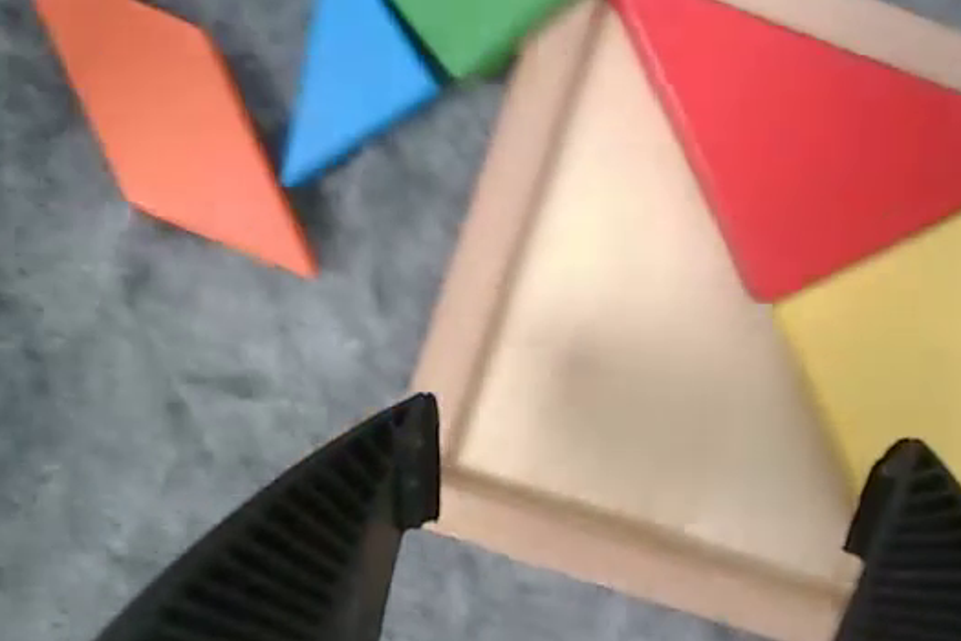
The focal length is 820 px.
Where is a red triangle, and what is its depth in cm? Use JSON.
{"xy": [828, 152], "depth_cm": 15.6}
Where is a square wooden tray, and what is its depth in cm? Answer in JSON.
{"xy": [636, 449], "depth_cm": 16.8}
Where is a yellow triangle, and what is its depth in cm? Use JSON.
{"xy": [908, 343], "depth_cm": 16.6}
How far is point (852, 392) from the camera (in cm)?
16.6
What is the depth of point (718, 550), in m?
0.17
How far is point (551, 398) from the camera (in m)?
0.17
